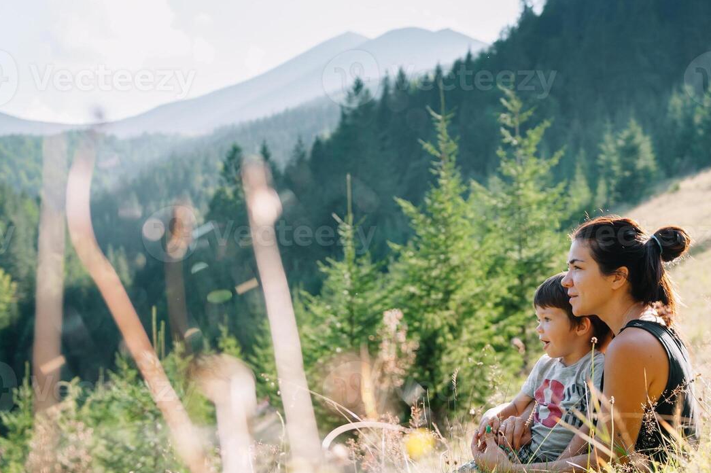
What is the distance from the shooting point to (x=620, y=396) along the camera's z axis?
207cm

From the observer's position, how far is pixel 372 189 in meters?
67.9

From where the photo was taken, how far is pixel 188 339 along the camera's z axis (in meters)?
41.1

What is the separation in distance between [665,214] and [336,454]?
3366cm

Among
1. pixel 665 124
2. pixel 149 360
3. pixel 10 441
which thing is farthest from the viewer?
pixel 665 124

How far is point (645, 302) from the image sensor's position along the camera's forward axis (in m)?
2.44

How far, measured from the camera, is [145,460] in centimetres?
1523

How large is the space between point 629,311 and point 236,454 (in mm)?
1893

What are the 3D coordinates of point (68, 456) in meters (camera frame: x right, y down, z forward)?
(-6.83, 5.28, 14.36)

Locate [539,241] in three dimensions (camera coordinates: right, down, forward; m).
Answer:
(4.15, 0.11, 12.87)

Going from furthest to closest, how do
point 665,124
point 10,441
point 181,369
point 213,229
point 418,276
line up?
point 213,229 → point 665,124 → point 10,441 → point 181,369 → point 418,276

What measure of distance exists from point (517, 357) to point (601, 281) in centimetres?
918

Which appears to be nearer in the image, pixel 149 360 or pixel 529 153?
pixel 149 360

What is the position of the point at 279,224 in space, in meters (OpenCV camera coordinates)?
(-8.03, -1.25, 63.48)

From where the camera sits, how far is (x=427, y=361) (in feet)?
38.3

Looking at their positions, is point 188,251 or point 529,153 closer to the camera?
point 529,153

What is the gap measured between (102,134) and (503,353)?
8789 millimetres

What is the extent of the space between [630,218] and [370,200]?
65.5m

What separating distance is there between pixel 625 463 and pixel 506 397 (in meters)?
1.07

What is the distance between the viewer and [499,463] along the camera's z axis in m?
2.45

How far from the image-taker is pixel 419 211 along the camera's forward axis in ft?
44.3

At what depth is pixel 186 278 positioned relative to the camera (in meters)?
68.4
